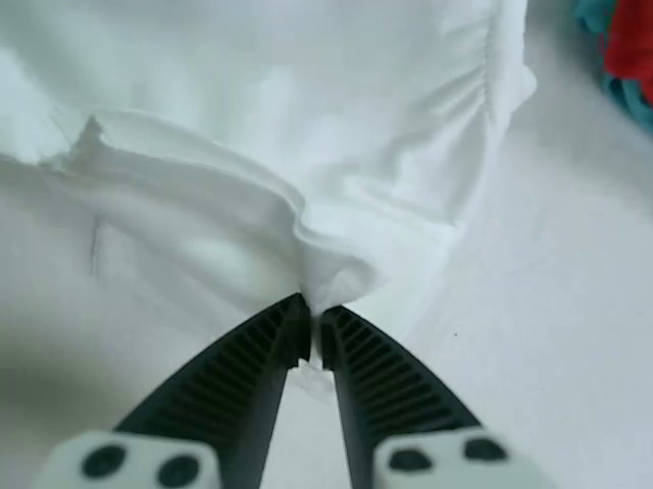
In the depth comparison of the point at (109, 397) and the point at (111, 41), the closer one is the point at (111, 41).
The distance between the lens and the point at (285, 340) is 117 mm.
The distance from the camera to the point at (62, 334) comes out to 201 mm.
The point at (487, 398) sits 227 mm from the camera.
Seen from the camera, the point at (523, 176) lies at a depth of 207 mm.
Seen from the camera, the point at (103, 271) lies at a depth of 198 mm.
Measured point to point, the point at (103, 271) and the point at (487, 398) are 188 mm apart.
